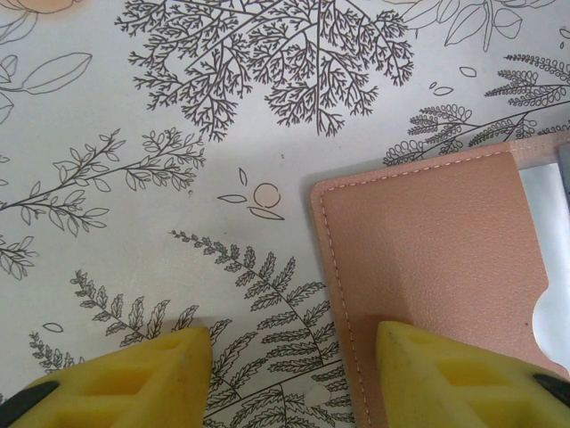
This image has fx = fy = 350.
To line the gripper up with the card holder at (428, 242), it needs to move 4 centimetres to the right.
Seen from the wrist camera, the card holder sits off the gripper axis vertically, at 2 centimetres up.
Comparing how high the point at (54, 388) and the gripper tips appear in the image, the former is lower.
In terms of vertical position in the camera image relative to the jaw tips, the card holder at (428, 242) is further up.
